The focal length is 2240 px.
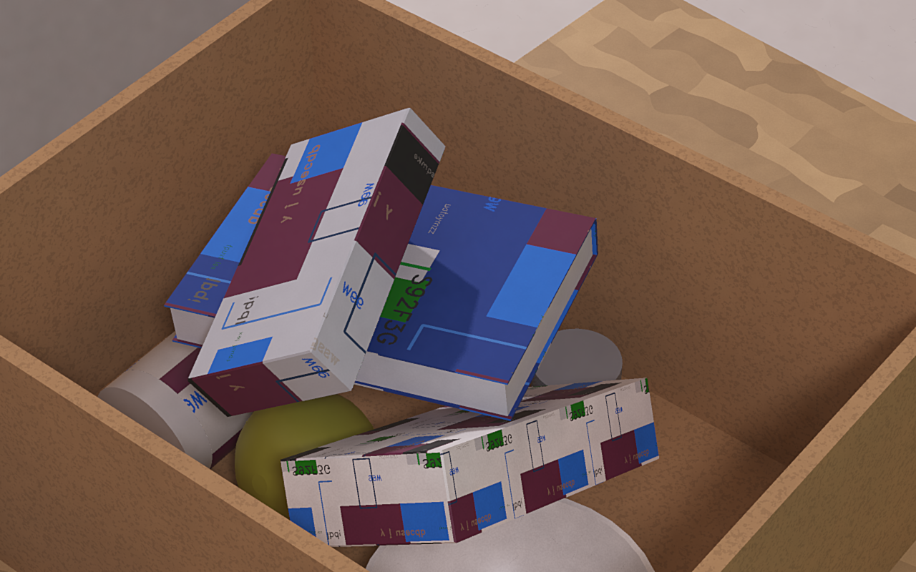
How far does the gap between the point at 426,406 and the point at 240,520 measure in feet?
0.901

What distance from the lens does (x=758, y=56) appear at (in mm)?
1393

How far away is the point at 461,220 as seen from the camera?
1075mm

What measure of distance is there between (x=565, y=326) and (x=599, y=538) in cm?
16.7

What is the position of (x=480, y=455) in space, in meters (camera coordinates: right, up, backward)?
(0.010, -0.073, -0.968)

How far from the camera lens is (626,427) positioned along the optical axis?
1072mm

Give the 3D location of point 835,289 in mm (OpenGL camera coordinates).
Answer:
(177, -2, -1048)

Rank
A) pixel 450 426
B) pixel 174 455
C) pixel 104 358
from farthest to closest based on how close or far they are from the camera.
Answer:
pixel 104 358 > pixel 450 426 > pixel 174 455

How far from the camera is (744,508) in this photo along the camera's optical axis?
112.7cm

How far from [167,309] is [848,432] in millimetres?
419

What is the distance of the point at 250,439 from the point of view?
108.2cm

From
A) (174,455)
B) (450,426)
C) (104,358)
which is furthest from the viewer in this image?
(104,358)

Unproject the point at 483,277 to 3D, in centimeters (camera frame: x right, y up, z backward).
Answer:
(1.2, 0.4, -104.3)

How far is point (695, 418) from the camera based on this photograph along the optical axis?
1.171 m

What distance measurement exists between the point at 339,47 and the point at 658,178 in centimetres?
20.6

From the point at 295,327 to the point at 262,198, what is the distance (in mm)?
139

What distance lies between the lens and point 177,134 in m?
1.143

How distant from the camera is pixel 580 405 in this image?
1039 millimetres

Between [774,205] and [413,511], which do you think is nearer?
[413,511]

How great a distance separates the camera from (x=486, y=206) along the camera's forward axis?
1.081 meters

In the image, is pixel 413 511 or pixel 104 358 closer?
pixel 413 511

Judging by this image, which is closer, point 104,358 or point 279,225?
point 279,225

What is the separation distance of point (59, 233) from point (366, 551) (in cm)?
21.8
